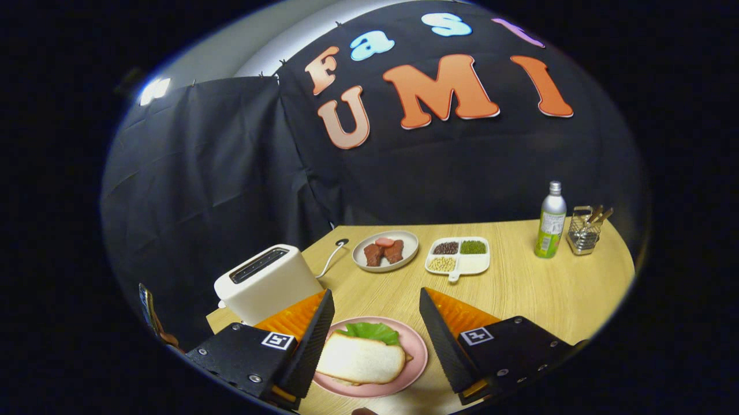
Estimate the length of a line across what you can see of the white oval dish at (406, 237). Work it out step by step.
Actual size ~ 20.8 cm
Opposite edges: (354, 262), (418, 240)
Size in the image = sqrt((418 - 354)**2 + (262 - 240)**2) = 68 px
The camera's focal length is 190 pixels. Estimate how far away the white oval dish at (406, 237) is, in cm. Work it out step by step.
Depth = focal length * actual size / size in the image = 190 * 20.8 / 68 = 58.1 cm
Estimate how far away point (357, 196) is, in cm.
104.0
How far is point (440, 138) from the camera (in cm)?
61.4
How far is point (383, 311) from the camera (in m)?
0.34
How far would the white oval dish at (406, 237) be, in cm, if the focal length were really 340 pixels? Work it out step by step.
Depth = focal length * actual size / size in the image = 340 * 20.8 / 68 = 104.0 cm
